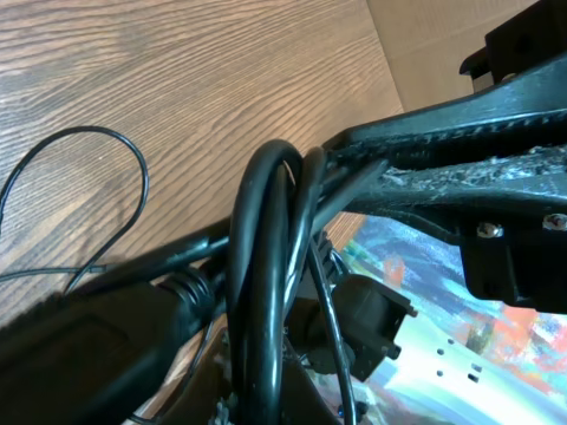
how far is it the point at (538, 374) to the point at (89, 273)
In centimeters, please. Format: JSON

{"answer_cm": 111.7}

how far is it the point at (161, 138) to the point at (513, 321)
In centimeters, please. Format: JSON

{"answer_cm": 96.7}

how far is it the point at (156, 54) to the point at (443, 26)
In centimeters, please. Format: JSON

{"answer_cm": 54.5}

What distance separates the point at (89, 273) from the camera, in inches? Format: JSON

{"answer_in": 12.6}

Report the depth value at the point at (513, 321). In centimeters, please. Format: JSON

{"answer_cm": 97.1}

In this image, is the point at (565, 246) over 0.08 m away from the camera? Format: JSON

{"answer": true}

